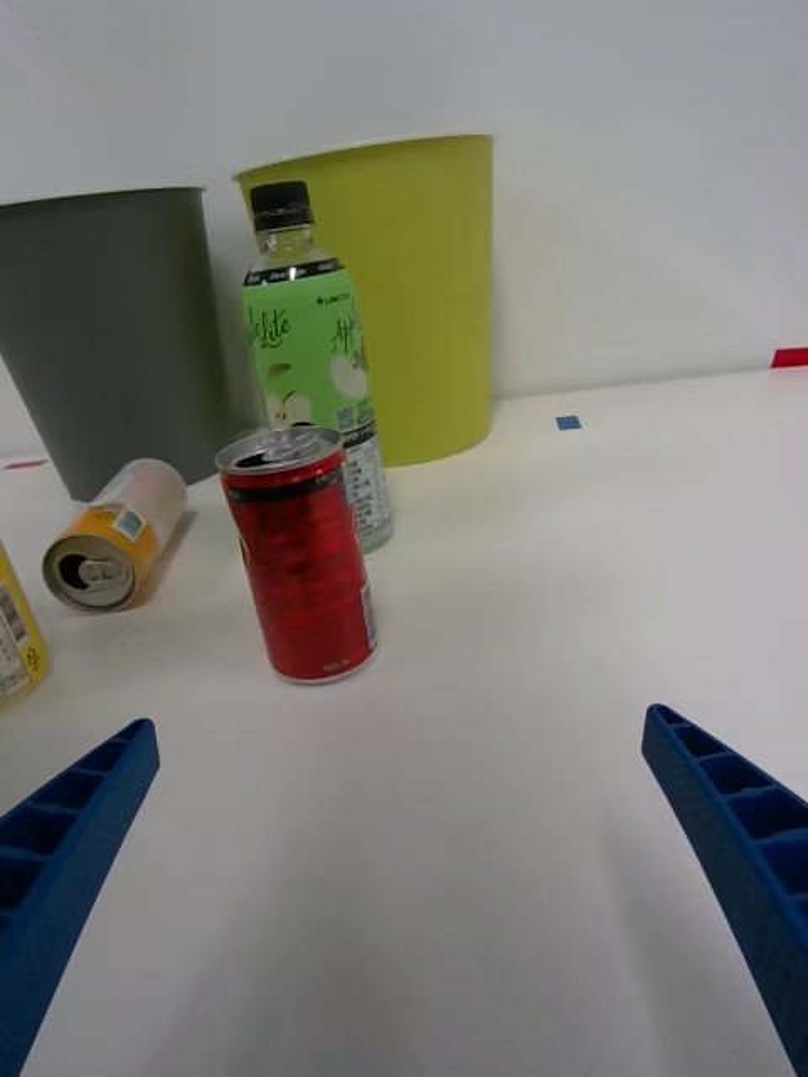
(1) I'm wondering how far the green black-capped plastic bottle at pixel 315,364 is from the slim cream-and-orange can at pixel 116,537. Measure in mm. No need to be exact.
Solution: 148mm.
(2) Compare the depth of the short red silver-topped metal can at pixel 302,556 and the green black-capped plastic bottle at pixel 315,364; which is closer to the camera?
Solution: The short red silver-topped metal can.
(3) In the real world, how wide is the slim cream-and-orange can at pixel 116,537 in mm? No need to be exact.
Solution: 54mm.
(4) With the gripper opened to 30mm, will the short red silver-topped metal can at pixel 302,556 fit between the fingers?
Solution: No.
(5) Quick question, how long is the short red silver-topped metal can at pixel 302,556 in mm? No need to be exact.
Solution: 114mm.
